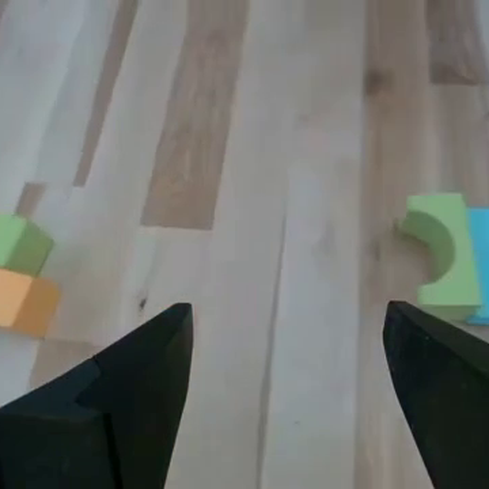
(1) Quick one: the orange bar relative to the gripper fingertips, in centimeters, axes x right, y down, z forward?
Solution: (-13.6, 0.9, 12.4)
